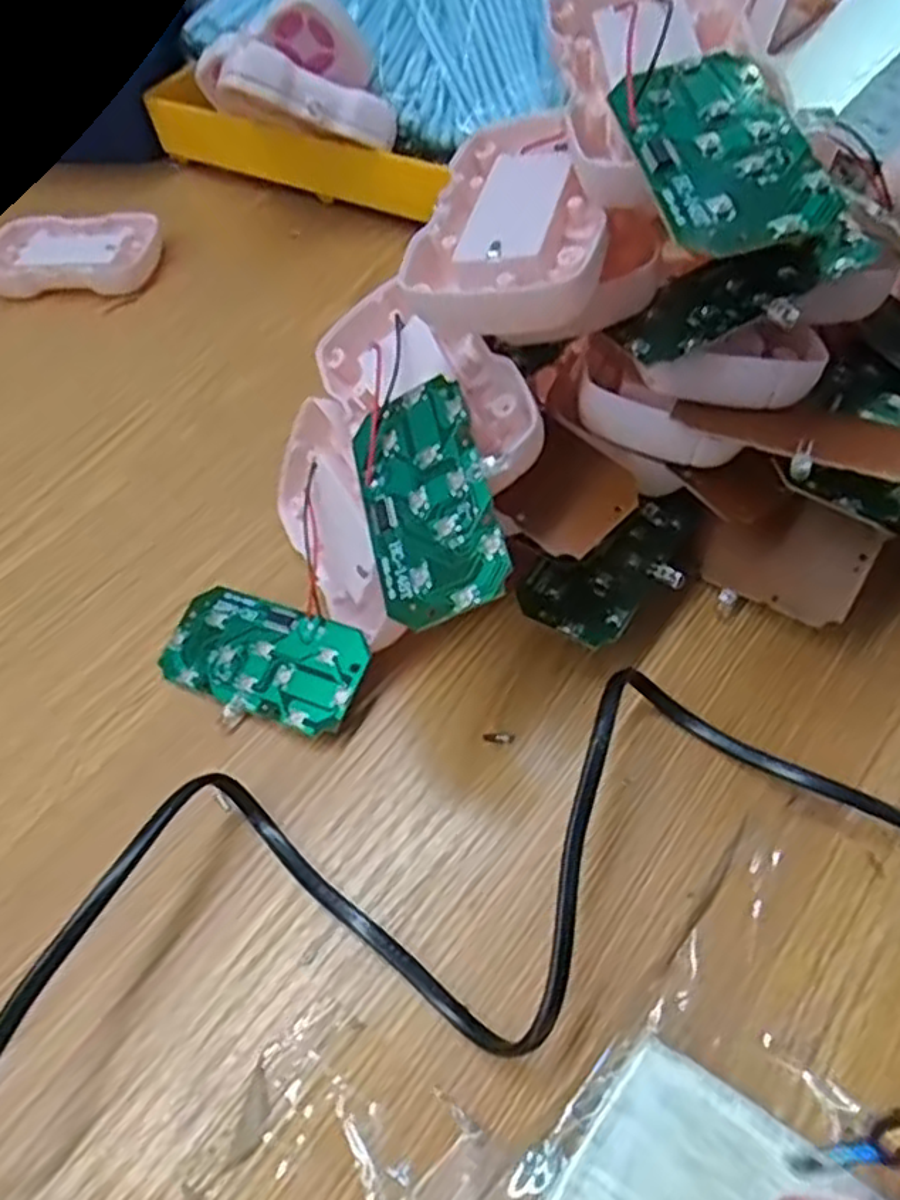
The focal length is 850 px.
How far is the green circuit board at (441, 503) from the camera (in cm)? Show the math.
Opposite edges: (392, 399), (454, 618)
Real size ~ 6.4 cm
Size in the image = sqrt((454 - 392)**2 + (618 - 399)**2) = 228 px
Distance = focal length * real size / size in the image = 850 * 6.4 / 228 = 23.9 cm
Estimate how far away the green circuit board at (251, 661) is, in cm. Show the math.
Opposite edges: (174, 632), (358, 692)
Real size ~ 6.4 cm
Size in the image = sqrt((358 - 174)**2 + (692 - 632)**2) = 194 px
Distance = focal length * real size / size in the image = 850 * 6.4 / 194 = 28.0 cm
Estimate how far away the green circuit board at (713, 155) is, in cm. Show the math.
Opposite edges: (682, 61), (770, 246)
Real size ~ 4.9 cm
Size in the image = sqrt((770 - 682)**2 + (246 - 61)**2) = 205 px
Distance = focal length * real size / size in the image = 850 * 4.9 / 205 = 20.3 cm
